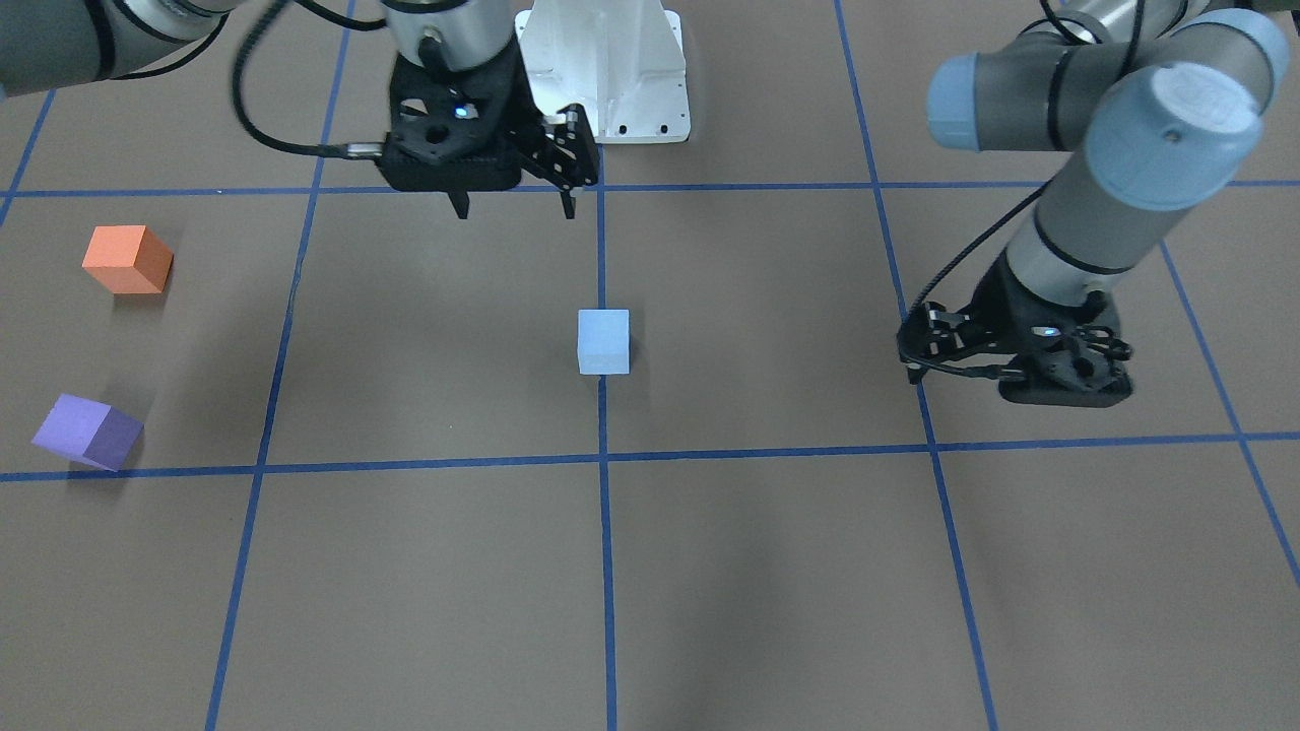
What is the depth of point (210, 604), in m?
0.749
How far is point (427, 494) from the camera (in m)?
0.809
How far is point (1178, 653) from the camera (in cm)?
77.6
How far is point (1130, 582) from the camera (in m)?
0.807
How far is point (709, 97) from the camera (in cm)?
107.4
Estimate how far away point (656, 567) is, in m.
0.784
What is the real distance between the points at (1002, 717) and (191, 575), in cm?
87.8
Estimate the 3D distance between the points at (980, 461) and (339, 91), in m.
1.033
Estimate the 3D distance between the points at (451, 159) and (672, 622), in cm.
54.7
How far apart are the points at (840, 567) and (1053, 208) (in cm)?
47.2
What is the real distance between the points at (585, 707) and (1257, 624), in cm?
75.4
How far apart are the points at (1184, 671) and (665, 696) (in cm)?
56.7
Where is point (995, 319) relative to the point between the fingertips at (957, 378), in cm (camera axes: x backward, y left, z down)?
12.5, 2.5, -4.6
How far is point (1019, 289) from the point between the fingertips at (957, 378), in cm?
16.1
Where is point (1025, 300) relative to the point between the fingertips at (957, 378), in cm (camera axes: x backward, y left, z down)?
14.9, 1.5, -5.9
